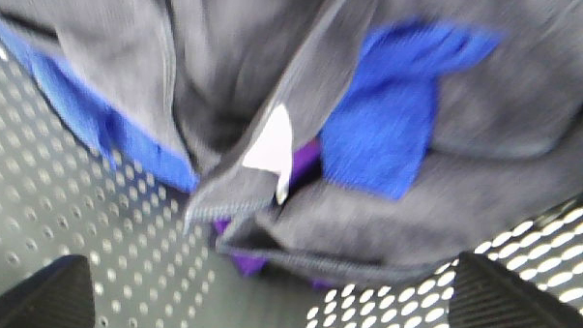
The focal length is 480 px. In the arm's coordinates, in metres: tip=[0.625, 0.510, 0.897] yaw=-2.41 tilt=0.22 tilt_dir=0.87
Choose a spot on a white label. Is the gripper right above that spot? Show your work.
White label: at (272, 140)
Where the gripper would land: (318, 147)
Error right in the image ≈ -0.012 m
Error up in the image ≈ 0.019 m
Image right, in the arm's axes = (cos(yaw), sin(yaw)) = (cos(-2.41), sin(-2.41)) = (-0.744, -0.668)
Image up, in the arm's axes = (-sin(yaw), cos(yaw)) = (0.668, -0.744)
Move = error right × image right + error up × image up = -0.012 × (-0.744, -0.668) + 0.019 × (0.668, -0.744) = (0.022, -0.006) m
New position = tip + move = (0.625, 0.510) + (0.022, -0.006) = (0.647, 0.504) m
Distance to move = √(0.022² + (-0.006)²) = 0.023 m
Lined up (within 0.02 m)? 0.023 ≥ 0.02, so no
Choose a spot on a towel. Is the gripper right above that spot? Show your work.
Towel: at (244, 28)
Where the gripper would land: (318, 147)
Error right in the image ≈ -0.033 m
Error up in the image ≈ 0.051 m
Image right, in the arm's axes = (cos(yaw), sin(yaw)) = (cos(-2.41), sin(-2.41)) = (-0.744, -0.668)
Image up, in the arm's axes = (-sin(yaw), cos(yaw)) = (0.668, -0.744)
Move = error right × image right + error up × image up = -0.033 × (-0.744, -0.668) + 0.051 × (0.668, -0.744) = (0.059, -0.016) m
New position = tip + move = (0.625, 0.510) + (0.059, -0.016) = (0.684, 0.494) m
Distance to move = √(0.059² + (-0.016)²) = 0.061 m
Lined up (within 0.02 m)? 0.061 ≥ 0.02, so no
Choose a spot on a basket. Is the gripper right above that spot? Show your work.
Basket: at (42, 173)
Where the gripper would land: (318, 147)
Error right in the image ≈ -0.114 m
Error up in the image ≈ -0.010 m
Image right, in the arm's axes = (cos(yaw), sin(yaw)) = (cos(-2.41), sin(-2.41)) = (-0.744, -0.668)
Image up, in the arm's axes = (-sin(yaw), cos(yaw)) = (0.668, -0.744)
Move = error right × image right + error up × image up = -0.114 × (-0.744, -0.668) + (-0.010) × (0.668, -0.744) = (0.078, 0.084) m
New position = tip + move = (0.625, 0.510) + (0.078, 0.084) = (0.703, 0.594) m
Distance to move = √(0.078² + 0.084²) = 0.115 m
Lined up (within 0.02 m)? 0.115 ≥ 0.02, so no
